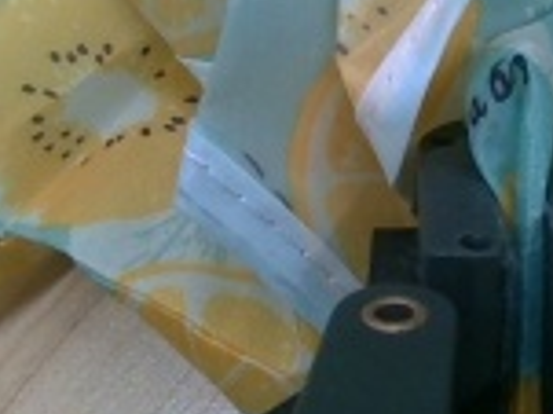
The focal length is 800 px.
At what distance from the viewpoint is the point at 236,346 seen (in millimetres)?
109

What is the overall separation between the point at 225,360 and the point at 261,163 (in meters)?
0.03

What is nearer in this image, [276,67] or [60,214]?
[276,67]

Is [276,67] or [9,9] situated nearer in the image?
[276,67]

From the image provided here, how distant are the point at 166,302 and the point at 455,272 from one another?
50mm

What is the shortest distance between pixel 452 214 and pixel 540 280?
12 mm

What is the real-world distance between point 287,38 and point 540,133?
4.2 cm

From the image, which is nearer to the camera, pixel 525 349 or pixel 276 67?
pixel 525 349

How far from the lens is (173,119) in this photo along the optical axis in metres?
0.15

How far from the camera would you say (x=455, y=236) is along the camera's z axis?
0.08 meters

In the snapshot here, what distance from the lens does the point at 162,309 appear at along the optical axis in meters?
0.11

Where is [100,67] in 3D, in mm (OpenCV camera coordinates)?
(-31, -25, 148)

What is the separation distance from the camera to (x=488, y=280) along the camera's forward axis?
7.6cm

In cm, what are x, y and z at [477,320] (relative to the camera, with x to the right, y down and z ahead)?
(2.0, 1.1, 7.7)

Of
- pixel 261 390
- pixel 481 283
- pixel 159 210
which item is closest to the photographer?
pixel 481 283

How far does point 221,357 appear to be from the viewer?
11.0cm

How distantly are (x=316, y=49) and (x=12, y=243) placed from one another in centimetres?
6.6

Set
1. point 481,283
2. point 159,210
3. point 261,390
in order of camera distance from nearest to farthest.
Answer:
point 481,283 < point 261,390 < point 159,210

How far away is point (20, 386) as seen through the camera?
14.7cm

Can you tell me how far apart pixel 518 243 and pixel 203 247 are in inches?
2.03

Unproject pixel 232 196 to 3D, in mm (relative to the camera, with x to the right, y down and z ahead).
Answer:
(-5, -1, 102)

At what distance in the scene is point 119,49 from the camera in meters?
0.15

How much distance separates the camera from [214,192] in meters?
0.10
